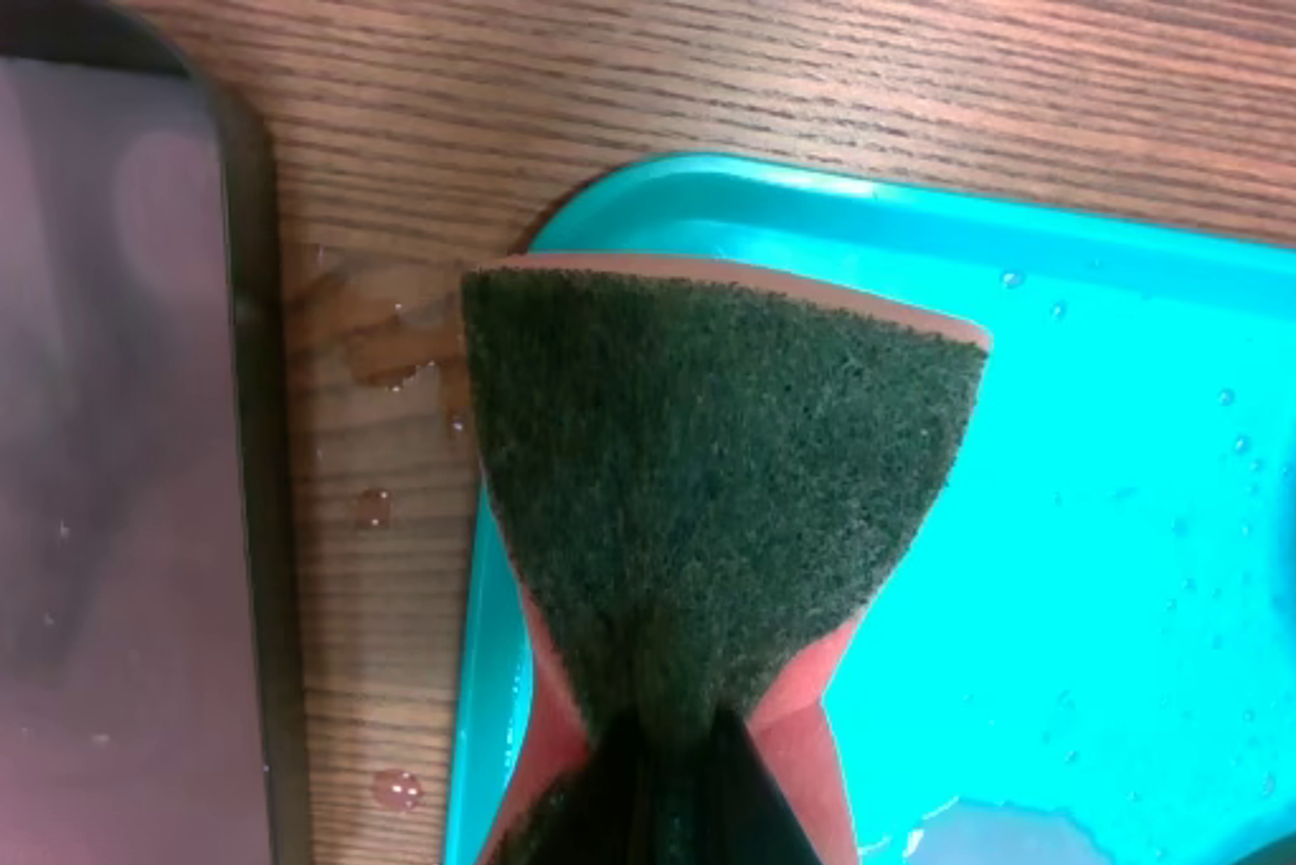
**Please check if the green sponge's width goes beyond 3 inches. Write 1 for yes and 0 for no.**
0

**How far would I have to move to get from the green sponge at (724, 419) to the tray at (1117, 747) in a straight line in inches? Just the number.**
9.4

